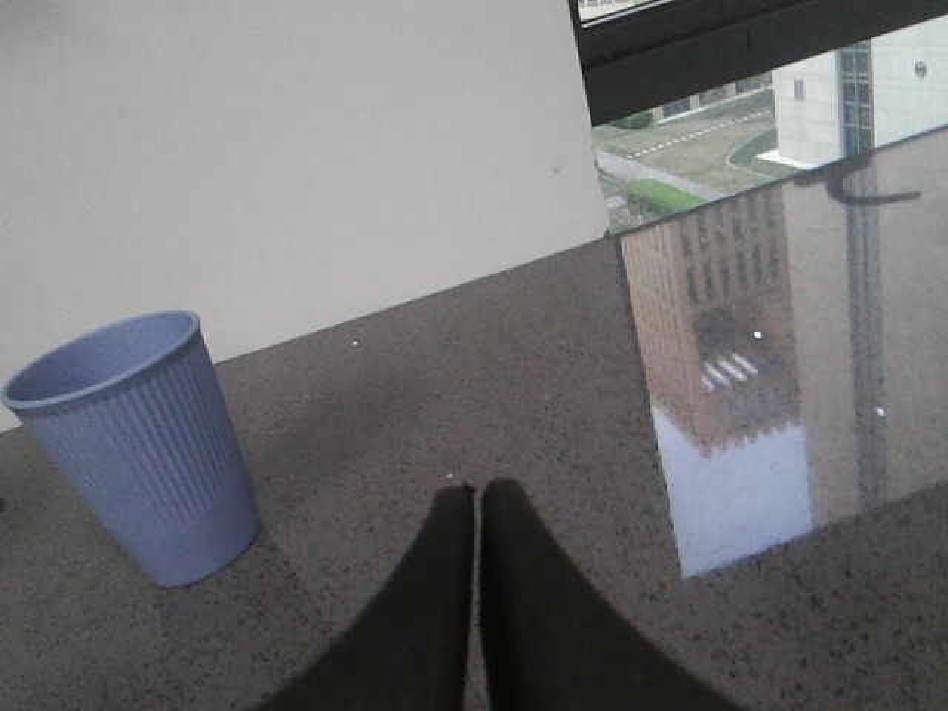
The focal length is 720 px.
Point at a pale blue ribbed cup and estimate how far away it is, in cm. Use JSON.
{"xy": [123, 406], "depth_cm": 28.7}
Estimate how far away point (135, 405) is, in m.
0.290
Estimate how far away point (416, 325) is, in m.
0.542
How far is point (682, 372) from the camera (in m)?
0.393
